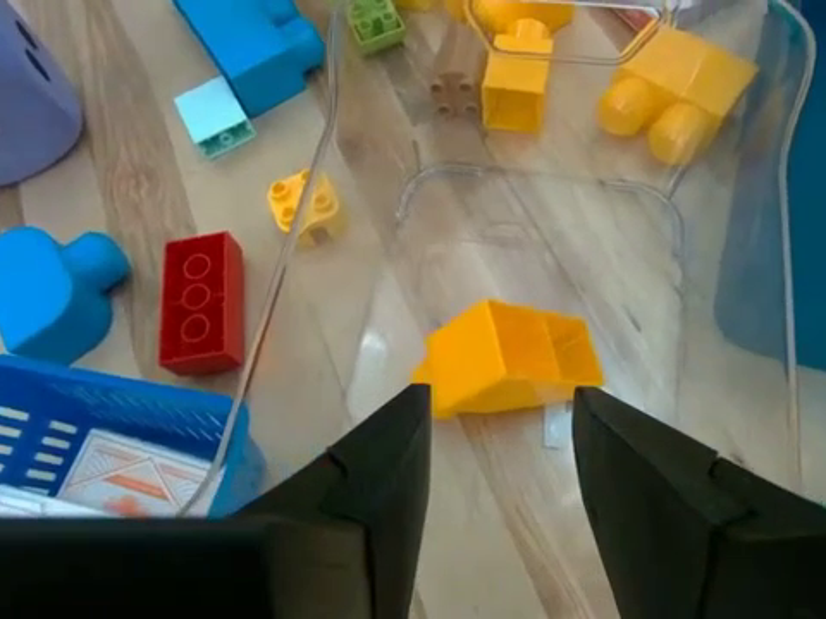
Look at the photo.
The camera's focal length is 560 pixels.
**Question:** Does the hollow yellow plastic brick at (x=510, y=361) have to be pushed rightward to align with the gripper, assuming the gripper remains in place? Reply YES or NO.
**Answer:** NO.

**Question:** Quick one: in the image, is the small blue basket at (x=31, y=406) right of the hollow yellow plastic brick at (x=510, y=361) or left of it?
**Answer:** Left.

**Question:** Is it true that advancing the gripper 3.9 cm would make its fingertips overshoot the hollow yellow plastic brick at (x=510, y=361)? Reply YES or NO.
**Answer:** NO.

